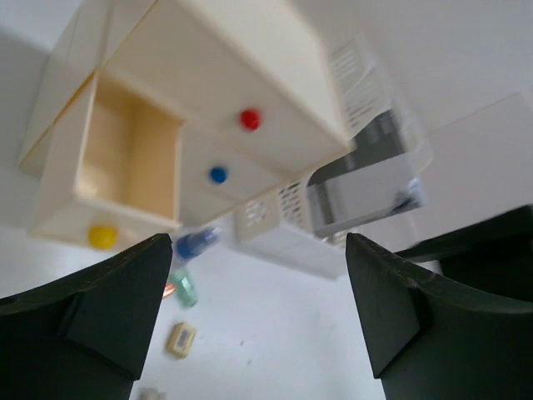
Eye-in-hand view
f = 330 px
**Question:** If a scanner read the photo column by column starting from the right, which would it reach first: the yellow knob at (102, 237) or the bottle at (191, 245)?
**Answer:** The bottle

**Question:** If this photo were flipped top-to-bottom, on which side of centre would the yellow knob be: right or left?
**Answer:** Left

